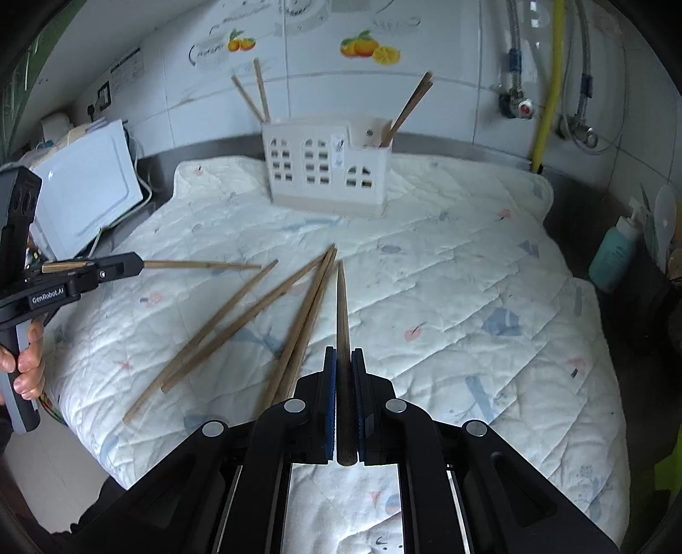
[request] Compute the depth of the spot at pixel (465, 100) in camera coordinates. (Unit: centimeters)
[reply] From the viewpoint of this photo, the spot at pixel (465, 100) is 31.1 centimeters away.
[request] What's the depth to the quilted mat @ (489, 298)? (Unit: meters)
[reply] The distance from the camera to the quilted mat @ (489, 298) is 0.248 meters.
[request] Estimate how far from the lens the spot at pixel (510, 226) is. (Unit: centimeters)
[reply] The range from the camera to the spot at pixel (510, 226) is 36.4 centimeters.
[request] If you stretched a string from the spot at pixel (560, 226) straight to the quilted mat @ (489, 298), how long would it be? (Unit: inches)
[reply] The distance from the spot at pixel (560, 226) to the quilted mat @ (489, 298) is 12.6 inches.
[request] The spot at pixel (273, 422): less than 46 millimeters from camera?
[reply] No.
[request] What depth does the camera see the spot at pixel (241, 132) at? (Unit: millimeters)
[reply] The range from the camera to the spot at pixel (241, 132) is 442 millimeters.
